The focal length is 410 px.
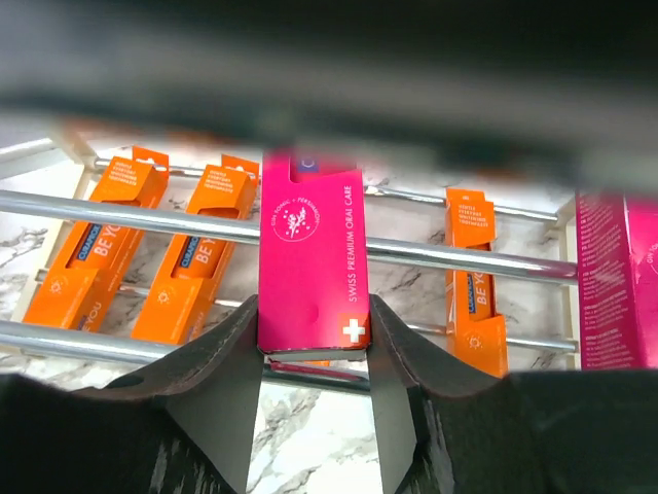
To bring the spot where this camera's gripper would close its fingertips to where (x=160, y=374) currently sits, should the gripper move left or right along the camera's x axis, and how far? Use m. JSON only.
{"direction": "left", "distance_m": 0.027}

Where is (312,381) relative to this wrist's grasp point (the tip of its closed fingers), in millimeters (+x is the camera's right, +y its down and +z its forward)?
(-2, 31, 7)

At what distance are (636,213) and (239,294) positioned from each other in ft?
0.975

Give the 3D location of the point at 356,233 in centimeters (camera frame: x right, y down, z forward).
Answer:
(0.8, -0.5, 13.1)

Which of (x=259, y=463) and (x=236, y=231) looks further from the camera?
(x=259, y=463)

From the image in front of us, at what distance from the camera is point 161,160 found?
1.160 ft

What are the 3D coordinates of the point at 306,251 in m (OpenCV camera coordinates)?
(-0.008, 0.001, 0.130)

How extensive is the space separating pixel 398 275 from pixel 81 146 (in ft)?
1.009

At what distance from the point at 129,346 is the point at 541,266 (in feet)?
0.578

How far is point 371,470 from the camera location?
315 mm

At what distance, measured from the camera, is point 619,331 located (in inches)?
5.42

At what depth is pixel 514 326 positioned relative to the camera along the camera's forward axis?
14.05 inches

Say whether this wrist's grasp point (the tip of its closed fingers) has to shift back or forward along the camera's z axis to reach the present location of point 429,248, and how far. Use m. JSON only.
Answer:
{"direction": "forward", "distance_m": 0.028}

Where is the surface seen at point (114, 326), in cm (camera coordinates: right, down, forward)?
(-18.9, 6.7, 34.8)

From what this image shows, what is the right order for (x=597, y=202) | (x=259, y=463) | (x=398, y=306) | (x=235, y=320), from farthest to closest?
(x=398, y=306)
(x=259, y=463)
(x=597, y=202)
(x=235, y=320)

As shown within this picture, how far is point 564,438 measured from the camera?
3.0 cm

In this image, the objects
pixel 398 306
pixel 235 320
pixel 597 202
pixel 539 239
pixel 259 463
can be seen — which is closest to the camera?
pixel 235 320

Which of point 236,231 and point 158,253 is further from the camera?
point 158,253

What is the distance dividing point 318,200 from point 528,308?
300 millimetres

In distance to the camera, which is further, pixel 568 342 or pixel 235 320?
pixel 568 342

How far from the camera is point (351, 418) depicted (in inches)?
12.94

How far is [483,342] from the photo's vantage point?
0.290 metres

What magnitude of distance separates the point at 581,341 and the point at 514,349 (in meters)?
0.209

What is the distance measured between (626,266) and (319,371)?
117mm

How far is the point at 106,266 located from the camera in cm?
31.5

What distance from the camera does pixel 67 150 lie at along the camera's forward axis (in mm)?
350

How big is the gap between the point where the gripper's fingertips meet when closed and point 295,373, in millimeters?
29
